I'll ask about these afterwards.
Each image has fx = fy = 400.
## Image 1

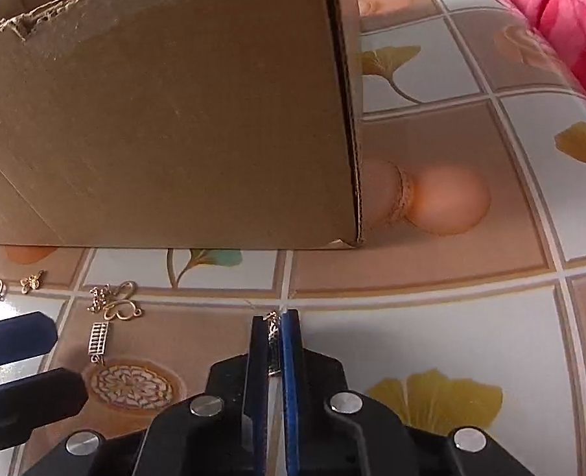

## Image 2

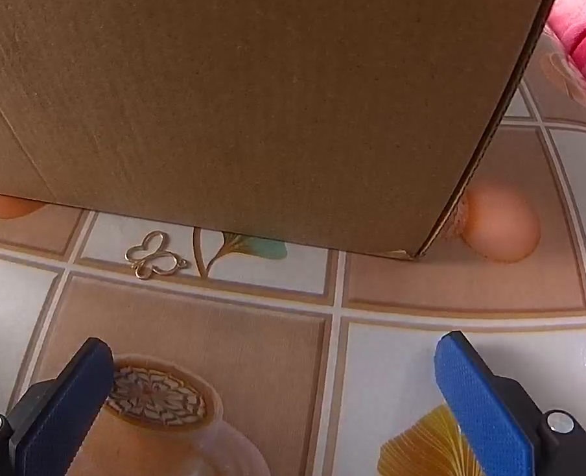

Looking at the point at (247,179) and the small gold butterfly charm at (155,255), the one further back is the small gold butterfly charm at (155,255).
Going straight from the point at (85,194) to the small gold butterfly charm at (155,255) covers 3.6 cm.
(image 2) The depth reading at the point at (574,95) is 17.6 cm.
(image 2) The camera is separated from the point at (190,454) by 10.0 cm.
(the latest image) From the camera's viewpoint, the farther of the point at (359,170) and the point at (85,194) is the point at (85,194).
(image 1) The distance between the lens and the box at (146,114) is 10.4 cm.
